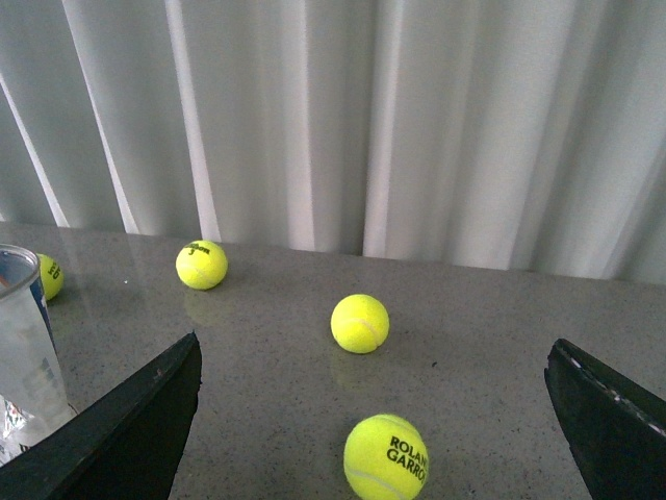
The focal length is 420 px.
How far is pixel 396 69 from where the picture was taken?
20.33 inches

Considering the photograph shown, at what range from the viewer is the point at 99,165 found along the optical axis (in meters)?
0.68

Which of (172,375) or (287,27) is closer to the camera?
(172,375)

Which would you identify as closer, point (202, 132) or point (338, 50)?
point (338, 50)

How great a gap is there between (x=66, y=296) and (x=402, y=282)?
47.3 cm

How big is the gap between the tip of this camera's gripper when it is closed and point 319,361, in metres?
0.38

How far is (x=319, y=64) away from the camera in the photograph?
532mm

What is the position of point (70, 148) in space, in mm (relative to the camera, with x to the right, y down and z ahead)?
(-431, -175, 672)

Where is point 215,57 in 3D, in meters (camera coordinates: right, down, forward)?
(-0.158, -0.265, 0.552)

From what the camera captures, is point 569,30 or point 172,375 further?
point 569,30

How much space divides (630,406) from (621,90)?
1.921 feet

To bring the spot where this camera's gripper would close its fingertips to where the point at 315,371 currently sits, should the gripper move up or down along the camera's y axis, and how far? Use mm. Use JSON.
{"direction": "down", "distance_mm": 106}

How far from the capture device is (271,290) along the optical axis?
1.927 feet

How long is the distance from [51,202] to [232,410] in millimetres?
558

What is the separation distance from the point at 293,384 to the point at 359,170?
1.110ft

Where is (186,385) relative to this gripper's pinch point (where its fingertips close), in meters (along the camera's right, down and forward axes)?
(-0.040, 0.006, -0.010)

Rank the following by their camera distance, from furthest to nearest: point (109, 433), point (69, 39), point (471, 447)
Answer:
point (69, 39) > point (471, 447) > point (109, 433)

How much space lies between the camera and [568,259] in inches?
25.72

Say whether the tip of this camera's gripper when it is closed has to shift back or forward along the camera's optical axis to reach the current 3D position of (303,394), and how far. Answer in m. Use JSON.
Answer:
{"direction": "forward", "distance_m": 0.330}

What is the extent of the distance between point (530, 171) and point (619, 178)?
0.390 feet

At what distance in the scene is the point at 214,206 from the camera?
666mm

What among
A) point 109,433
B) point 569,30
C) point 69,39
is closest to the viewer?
point 109,433

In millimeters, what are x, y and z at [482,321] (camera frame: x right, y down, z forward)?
(194, 86, 538)

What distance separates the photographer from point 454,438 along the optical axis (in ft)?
1.27

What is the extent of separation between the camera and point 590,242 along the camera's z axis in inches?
24.40

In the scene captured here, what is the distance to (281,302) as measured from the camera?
0.56m

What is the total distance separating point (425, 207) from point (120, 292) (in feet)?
1.51
